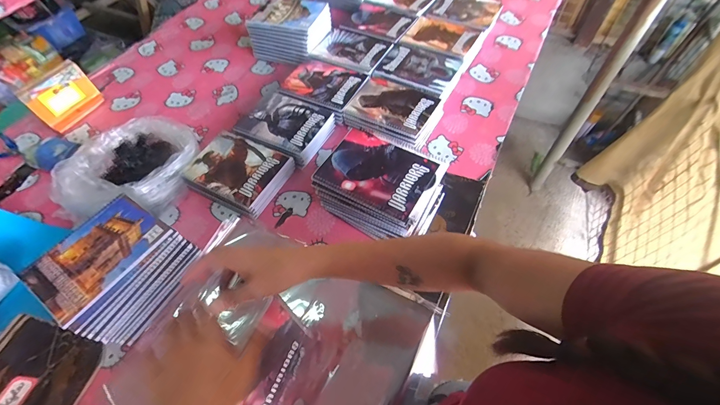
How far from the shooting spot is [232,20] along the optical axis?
1.220 meters

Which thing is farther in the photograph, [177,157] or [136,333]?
[177,157]

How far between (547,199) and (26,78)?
302.7cm

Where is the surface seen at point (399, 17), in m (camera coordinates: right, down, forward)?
(0.128, -0.601, 1.075)

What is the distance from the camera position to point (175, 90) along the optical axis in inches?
39.65

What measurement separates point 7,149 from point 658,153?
2.506 metres

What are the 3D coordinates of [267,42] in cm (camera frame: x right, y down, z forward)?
(-27.8, -47.9, 99.3)

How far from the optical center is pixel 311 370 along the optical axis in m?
0.568

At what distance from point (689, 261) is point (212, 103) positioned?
155.9cm

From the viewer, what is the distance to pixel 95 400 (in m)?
0.545

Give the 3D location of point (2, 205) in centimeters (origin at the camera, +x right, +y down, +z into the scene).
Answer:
(-86.2, 0.6, 79.7)

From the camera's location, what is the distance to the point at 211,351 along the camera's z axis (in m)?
0.349

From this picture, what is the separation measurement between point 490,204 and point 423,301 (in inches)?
56.48

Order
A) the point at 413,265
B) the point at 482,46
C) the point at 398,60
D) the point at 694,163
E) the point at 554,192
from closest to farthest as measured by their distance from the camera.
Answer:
1. the point at 413,265
2. the point at 398,60
3. the point at 482,46
4. the point at 694,163
5. the point at 554,192

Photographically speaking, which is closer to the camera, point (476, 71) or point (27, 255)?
point (27, 255)

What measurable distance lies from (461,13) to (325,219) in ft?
2.760

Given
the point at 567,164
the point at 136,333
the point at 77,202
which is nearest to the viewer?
the point at 136,333

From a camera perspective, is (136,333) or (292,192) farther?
(292,192)

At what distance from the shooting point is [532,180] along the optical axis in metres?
2.069

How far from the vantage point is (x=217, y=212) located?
0.748 meters

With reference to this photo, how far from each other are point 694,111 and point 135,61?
83.97 inches

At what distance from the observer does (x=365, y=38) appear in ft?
3.368

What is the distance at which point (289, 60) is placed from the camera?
3.349ft
